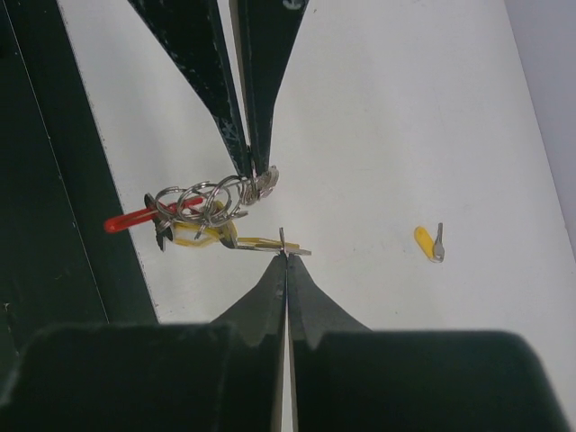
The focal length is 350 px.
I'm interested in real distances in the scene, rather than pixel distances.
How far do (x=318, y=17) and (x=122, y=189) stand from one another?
30.6 cm

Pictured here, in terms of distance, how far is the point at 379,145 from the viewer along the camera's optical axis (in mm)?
444

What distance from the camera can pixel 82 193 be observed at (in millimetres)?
290

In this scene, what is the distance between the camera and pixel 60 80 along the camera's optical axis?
29.2 cm

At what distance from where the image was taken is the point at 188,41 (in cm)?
9.0

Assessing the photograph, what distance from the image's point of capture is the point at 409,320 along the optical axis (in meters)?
0.438

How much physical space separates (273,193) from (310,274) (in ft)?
0.315

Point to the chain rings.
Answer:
(202, 200)

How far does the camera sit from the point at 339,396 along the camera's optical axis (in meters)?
0.030

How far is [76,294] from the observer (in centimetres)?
27.9

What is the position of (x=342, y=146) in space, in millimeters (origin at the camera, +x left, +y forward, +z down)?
(-63, 418, -89)

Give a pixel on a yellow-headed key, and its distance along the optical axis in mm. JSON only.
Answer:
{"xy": [229, 230], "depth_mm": 168}

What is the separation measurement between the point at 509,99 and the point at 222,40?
650 mm

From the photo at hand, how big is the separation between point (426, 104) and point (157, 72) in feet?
1.173

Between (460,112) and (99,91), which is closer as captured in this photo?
(99,91)

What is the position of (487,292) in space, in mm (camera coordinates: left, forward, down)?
(-291, 511, 106)

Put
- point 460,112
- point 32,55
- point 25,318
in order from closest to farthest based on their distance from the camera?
point 25,318 → point 32,55 → point 460,112

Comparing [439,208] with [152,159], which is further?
[439,208]

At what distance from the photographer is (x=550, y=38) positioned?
0.578 meters
